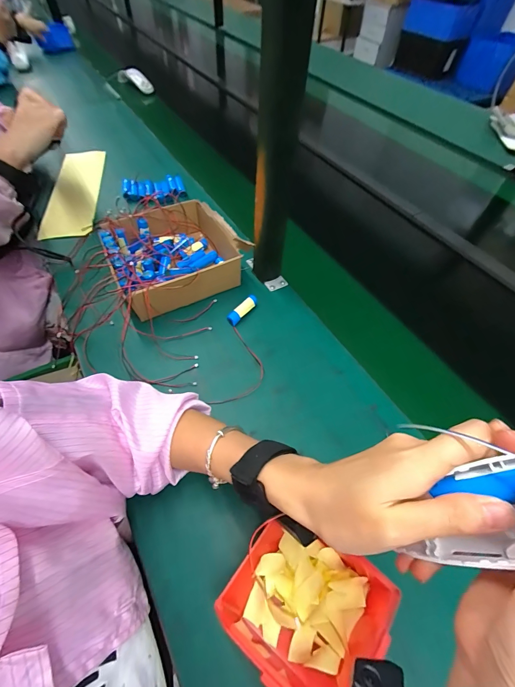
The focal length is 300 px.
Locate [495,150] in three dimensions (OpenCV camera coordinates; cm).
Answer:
(93.3, -75.6, 117.9)

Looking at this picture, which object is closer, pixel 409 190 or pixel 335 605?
pixel 335 605

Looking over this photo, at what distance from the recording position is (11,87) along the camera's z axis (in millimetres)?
1043

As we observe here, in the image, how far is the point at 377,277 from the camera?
1159 millimetres

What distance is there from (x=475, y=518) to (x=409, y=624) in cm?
18.8

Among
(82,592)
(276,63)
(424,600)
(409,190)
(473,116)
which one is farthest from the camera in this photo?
(409,190)

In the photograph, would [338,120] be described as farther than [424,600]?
Yes

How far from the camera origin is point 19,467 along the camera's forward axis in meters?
0.196

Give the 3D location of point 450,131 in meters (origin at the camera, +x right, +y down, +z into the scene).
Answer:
(0.809, -0.886, 1.258)

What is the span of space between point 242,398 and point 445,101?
150.5cm

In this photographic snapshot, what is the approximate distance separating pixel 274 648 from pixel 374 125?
1.816m

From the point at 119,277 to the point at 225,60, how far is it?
2.207 meters

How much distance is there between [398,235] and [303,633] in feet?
3.567

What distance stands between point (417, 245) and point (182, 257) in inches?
34.35

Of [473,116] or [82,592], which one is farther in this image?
[473,116]

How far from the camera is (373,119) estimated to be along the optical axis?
1.378 metres

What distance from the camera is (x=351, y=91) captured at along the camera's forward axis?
1.255 m

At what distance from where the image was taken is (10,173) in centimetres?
48.9

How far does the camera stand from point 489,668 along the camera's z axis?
0.137 meters

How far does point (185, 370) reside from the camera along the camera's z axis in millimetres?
474

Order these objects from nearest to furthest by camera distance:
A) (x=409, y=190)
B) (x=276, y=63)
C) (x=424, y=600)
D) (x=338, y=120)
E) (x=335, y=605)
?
(x=424, y=600)
(x=335, y=605)
(x=276, y=63)
(x=338, y=120)
(x=409, y=190)

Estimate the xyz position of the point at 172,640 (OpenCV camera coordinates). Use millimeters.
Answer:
(-87, 306, 309)

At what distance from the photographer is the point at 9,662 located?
0.474 ft
